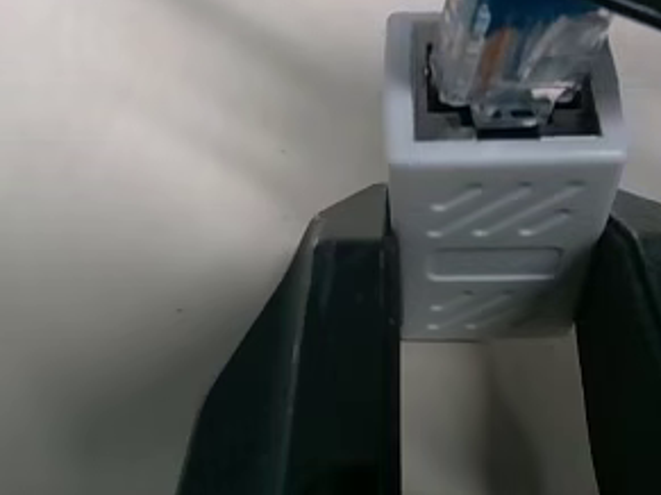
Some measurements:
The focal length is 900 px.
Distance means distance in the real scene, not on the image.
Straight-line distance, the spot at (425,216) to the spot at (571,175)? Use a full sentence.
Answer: The Euclidean distance from the spot at (425,216) to the spot at (571,175) measures 1.4 centimetres.
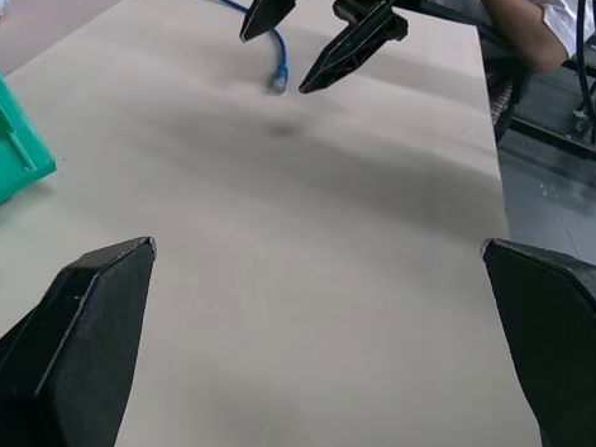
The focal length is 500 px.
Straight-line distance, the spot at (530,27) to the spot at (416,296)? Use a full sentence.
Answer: The Euclidean distance from the spot at (530,27) to the spot at (416,296) measures 100.9 centimetres.
